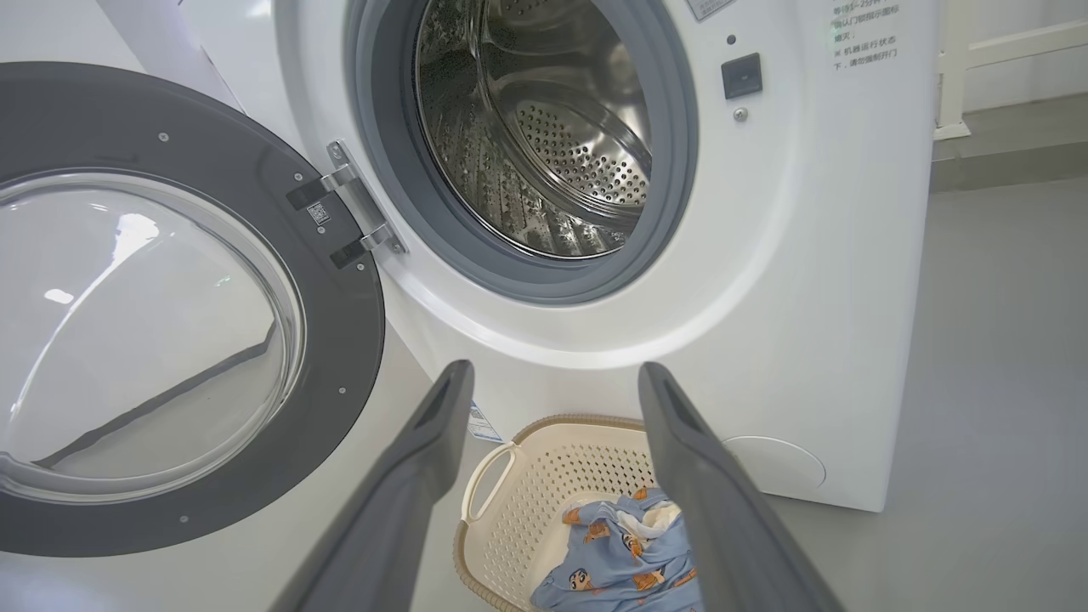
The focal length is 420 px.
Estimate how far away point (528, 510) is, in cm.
56.5
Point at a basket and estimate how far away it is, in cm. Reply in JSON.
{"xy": [580, 456], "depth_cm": 58.0}
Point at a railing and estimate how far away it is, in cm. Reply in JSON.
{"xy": [965, 53], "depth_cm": 78.6}
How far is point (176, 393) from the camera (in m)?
0.44
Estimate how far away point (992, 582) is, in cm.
36.9
